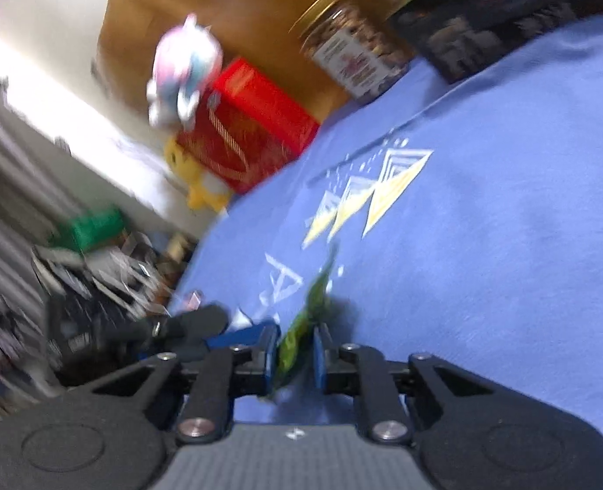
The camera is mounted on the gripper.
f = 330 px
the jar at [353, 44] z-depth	34.1 cm
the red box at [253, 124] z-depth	49.3 cm
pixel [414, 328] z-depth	13.5 cm
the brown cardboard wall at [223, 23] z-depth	44.9 cm
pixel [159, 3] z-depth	42.8 cm
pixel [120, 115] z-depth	74.5 cm
